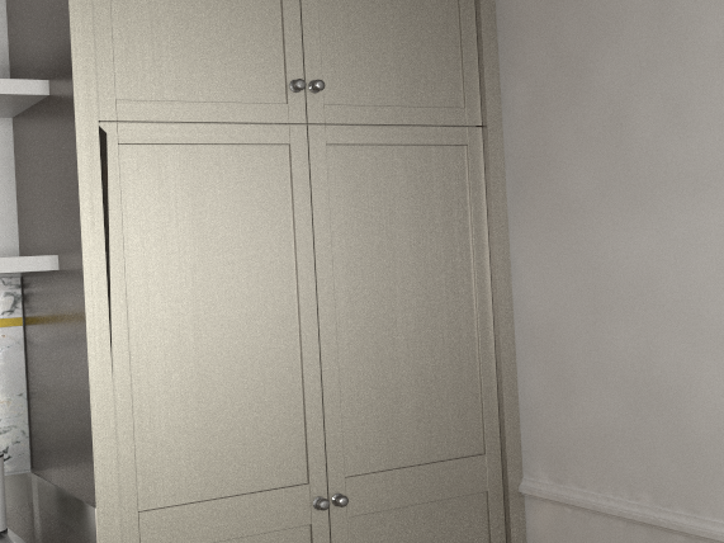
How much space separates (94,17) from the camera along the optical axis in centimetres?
227

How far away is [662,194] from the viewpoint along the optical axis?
229cm

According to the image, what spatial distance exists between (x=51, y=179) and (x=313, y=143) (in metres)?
0.57

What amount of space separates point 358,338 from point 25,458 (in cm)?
85

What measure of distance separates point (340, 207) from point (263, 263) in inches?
9.1

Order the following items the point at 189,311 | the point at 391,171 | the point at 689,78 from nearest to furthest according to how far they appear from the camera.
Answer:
the point at 689,78
the point at 189,311
the point at 391,171

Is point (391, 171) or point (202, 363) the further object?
point (391, 171)

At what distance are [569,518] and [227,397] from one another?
2.78 feet

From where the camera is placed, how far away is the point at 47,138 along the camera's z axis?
241 centimetres

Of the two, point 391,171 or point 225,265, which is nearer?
point 225,265

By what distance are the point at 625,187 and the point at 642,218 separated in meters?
0.08

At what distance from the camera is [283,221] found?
248cm

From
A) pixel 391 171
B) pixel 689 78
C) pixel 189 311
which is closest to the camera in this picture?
pixel 689 78

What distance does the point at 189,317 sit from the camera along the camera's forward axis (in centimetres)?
237

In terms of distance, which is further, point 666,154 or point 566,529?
point 566,529

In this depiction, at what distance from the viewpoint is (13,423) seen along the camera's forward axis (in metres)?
2.66

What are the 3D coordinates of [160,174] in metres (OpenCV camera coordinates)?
(-0.42, -0.20, 2.34)

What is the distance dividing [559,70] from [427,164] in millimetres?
377

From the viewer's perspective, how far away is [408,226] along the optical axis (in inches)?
104

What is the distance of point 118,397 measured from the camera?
2.28 metres

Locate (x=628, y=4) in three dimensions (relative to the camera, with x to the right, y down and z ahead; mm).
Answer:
(559, -560, 2345)

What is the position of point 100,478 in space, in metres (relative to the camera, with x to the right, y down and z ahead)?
(-0.52, 0.41, 2.24)

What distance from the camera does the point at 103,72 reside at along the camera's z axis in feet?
7.46
